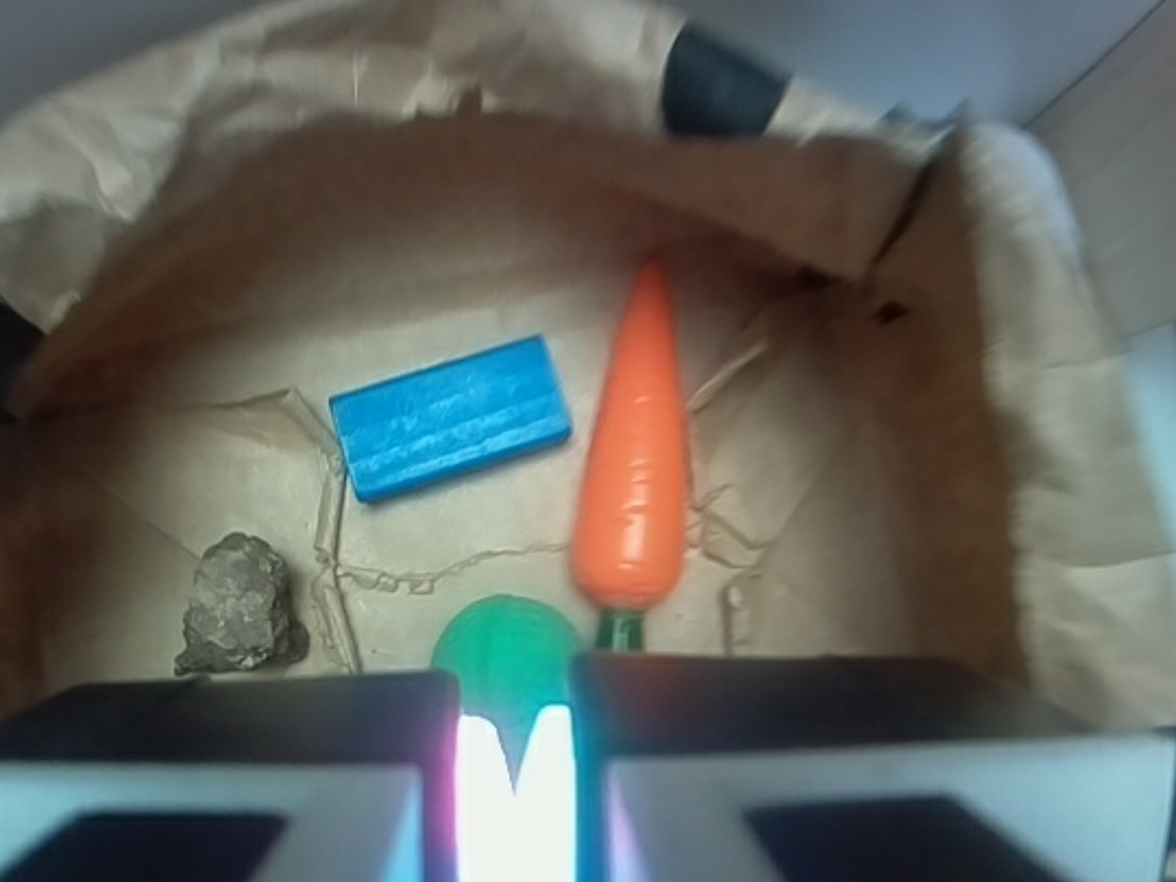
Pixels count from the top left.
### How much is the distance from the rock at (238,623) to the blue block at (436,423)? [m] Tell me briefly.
Between the rock at (238,623) and the blue block at (436,423), the distance is 0.074 metres.

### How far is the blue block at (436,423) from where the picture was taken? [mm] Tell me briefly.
The blue block at (436,423) is at a depth of 195 millimetres.

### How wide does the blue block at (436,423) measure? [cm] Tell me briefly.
The span of the blue block at (436,423) from edge to edge is 3.0 centimetres.

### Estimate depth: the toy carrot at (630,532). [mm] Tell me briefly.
The camera sees the toy carrot at (630,532) at a depth of 178 millimetres.

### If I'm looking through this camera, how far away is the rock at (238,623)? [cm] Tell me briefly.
In camera coordinates, the rock at (238,623) has a depth of 18.6 centimetres.

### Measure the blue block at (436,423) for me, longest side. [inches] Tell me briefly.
Physically, the blue block at (436,423) is about 2.4 inches in length.

